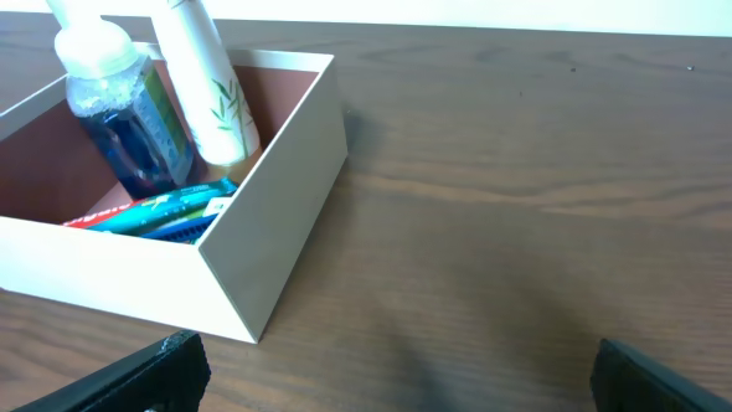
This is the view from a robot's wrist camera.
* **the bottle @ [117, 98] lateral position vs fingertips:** left 17.8 cm
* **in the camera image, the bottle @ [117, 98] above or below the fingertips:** above
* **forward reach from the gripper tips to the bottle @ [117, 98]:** 19.1 cm
